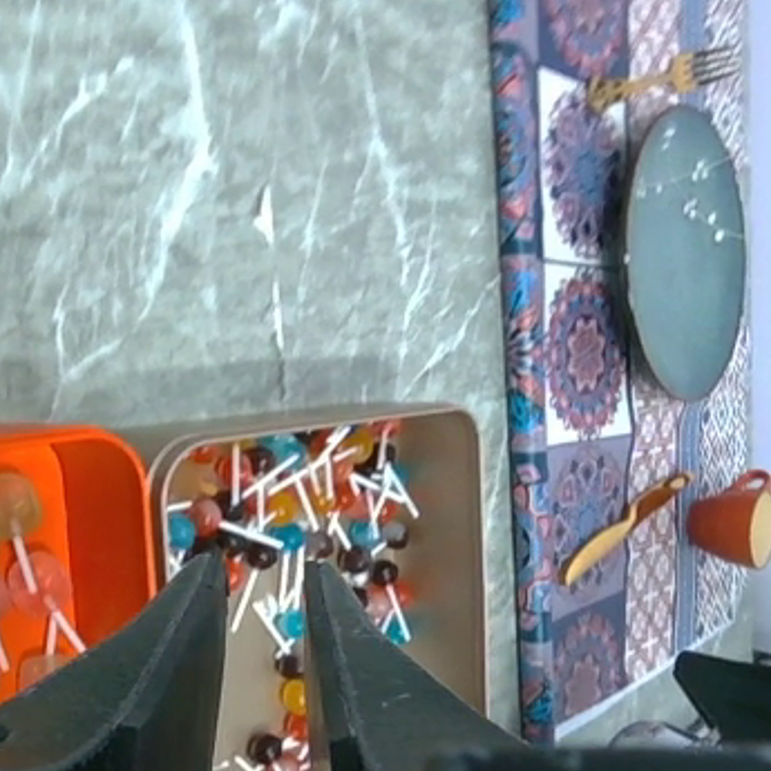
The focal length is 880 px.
lateral delta fingertips to the orange tray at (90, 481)
Measure in cm.

Centering the tool tip on the orange tray calls for a sideways translation of 6.8 cm to the left.

gripper pushed 7 cm where it points... still short of the orange tray?

yes

